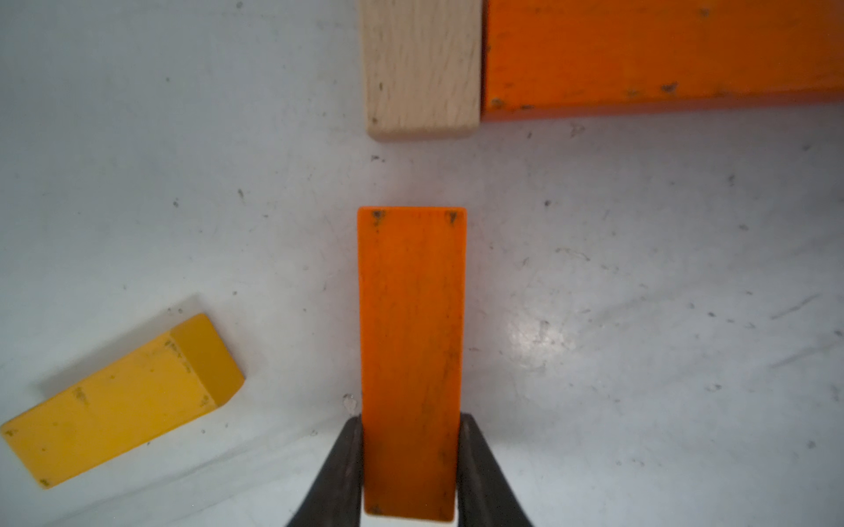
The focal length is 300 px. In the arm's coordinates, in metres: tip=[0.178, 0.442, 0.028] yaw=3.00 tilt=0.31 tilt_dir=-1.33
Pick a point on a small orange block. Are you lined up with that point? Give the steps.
Small orange block: at (412, 355)
Spot straight below the gripper: (411, 431)
Gap right in the image ≈ 0.001 m
Gap up in the image ≈ 0.030 m
Image right, in the arm's axes = (cos(yaw), sin(yaw)) = (cos(3.00), sin(3.00)) = (-0.990, 0.141)
Image up, in the arm's axes = (-sin(yaw), cos(yaw)) = (-0.141, -0.990)
Move = gap right · image right + gap up · image up = 0.001 · (-0.990, 0.141) + 0.030 · (-0.141, -0.990) = (-0.005, -0.030) m
Goal = tip + move = (0.178, 0.442) + (-0.005, -0.030) = (0.173, 0.412) m
Length of the move = √((-0.005)² + (-0.030)²) = 0.030 m
Lined up (within 0.02 m)? 0.030 ≥ 0.02, so no
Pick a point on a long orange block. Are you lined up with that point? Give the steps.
Long orange block: at (662, 50)
Spot straight below the gripper: (411, 431)
Gap right in the image ≈ 0.056 m
Gap up in the image ≈ 0.099 m
Image right, in the arm's axes = (cos(yaw), sin(yaw)) = (cos(3.00), sin(3.00)) = (-0.990, 0.141)
Image up, in the arm's axes = (-sin(yaw), cos(yaw)) = (-0.141, -0.990)
Move = gap right · image right + gap up · image up = 0.056 · (-0.990, 0.141) + 0.099 · (-0.141, -0.990) = (-0.069, -0.090) m
Goal = tip + move = (0.178, 0.442) + (-0.069, -0.090) = (0.109, 0.352) m
Length of the move = √((-0.069)² + (-0.090)²) = 0.113 m
Lined up (within 0.02 m)? 0.113 ≥ 0.02, so no
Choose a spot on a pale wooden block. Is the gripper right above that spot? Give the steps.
Pale wooden block: at (420, 67)
Spot straight below the gripper: (411, 431)
Gap right in the image ≈ 0.001 m
Gap up in the image ≈ 0.097 m
Image right, in the arm's axes = (cos(yaw), sin(yaw)) = (cos(3.00), sin(3.00)) = (-0.990, 0.141)
Image up, in the arm's axes = (-sin(yaw), cos(yaw)) = (-0.141, -0.990)
Move = gap right · image right + gap up · image up = 0.001 · (-0.990, 0.141) + 0.097 · (-0.141, -0.990) = (-0.015, -0.096) m
Goal = tip + move = (0.178, 0.442) + (-0.015, -0.096) = (0.163, 0.346) m
Length of the move = √((-0.015)² + (-0.096)²) = 0.097 m
Lined up (within 0.02 m)? 0.097 ≥ 0.02, so no
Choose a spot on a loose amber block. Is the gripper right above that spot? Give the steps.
Loose amber block: at (123, 401)
Spot straight below the gripper: (411, 431)
Gap right in the image ≈ -0.096 m
Gap up in the image ≈ 0.007 m
Image right, in the arm's axes = (cos(yaw), sin(yaw)) = (cos(3.00), sin(3.00)) = (-0.990, 0.141)
Image up, in the arm's axes = (-sin(yaw), cos(yaw)) = (-0.141, -0.990)
Move = gap right · image right + gap up · image up = -0.096 · (-0.990, 0.141) + 0.007 · (-0.141, -0.990) = (0.094, -0.020) m
Goal = tip + move = (0.178, 0.442) + (0.094, -0.020) = (0.272, 0.422) m
Length of the move = √(0.094² + (-0.020)²) = 0.096 m
Lined up (within 0.02 m)? 0.096 ≥ 0.02, so no
